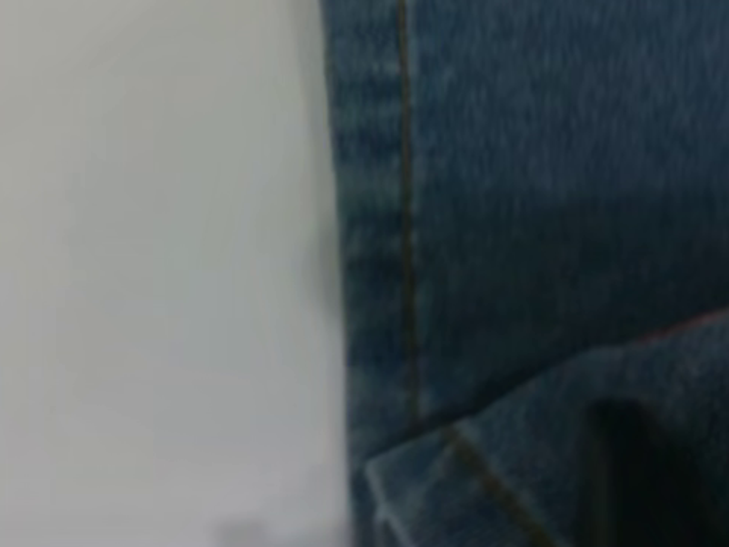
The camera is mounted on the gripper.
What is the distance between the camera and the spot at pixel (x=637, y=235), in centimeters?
14.6 cm
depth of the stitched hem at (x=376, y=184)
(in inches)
5.8 in
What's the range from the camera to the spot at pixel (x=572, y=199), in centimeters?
14.7 cm
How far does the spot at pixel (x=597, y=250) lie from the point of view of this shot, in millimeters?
146 mm
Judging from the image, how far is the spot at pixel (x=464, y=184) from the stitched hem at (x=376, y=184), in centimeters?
1.4 cm
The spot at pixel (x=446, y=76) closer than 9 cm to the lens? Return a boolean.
false
